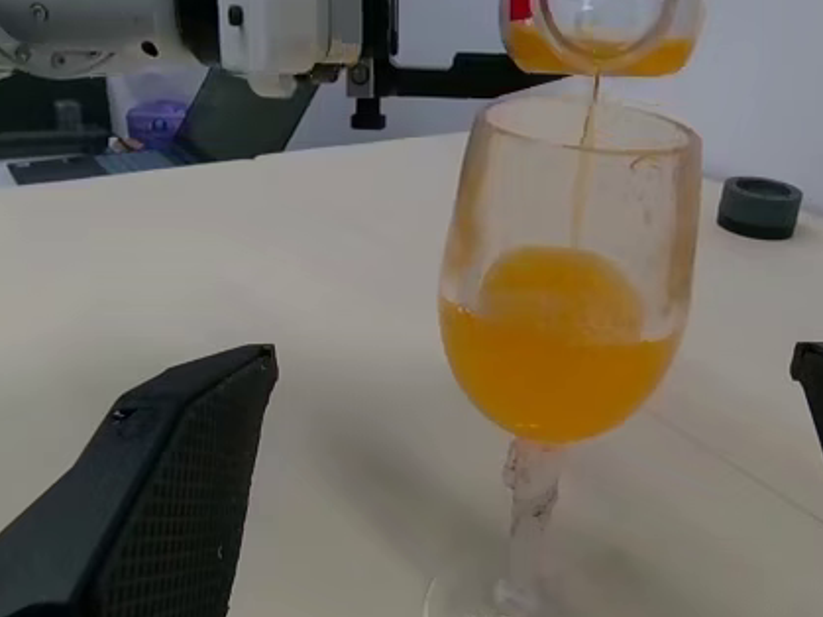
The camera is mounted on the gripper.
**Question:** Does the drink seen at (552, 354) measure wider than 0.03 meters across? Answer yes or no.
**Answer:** Yes

